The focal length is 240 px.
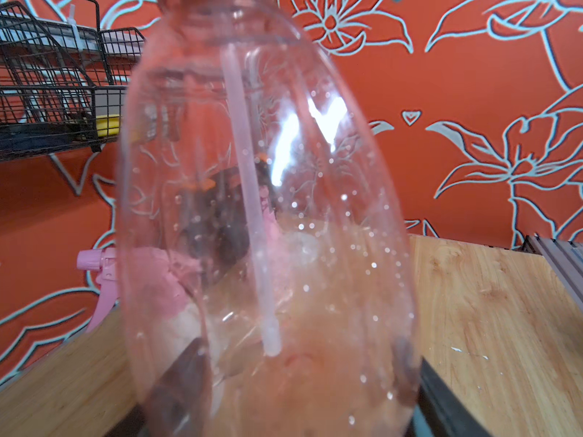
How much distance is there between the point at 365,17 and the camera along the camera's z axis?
53.4 cm

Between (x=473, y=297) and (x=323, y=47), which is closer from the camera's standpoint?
(x=473, y=297)

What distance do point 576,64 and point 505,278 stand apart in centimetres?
39.3

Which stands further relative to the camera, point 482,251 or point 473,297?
point 482,251

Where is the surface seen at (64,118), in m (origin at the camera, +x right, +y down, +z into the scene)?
(-0.247, -0.103, 0.279)

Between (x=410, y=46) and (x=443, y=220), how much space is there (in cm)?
40.4

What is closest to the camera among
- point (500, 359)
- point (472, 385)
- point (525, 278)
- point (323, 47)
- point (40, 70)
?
point (472, 385)

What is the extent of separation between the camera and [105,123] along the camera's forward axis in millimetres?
289

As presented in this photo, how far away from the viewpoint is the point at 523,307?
0.374m

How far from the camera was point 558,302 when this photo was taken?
0.376 meters

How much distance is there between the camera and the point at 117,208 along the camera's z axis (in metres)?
0.459

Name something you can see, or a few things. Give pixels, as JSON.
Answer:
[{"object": "white dip tube", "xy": [250, 208]}]

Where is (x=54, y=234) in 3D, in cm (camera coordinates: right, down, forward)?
(-35.4, 2.2, 38.9)

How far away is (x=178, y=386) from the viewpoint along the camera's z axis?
0.078 meters

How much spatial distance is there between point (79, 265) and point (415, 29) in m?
0.671

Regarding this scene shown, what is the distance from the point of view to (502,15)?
0.432 metres

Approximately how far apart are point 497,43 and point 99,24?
2.258 feet

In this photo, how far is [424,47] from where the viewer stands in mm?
507
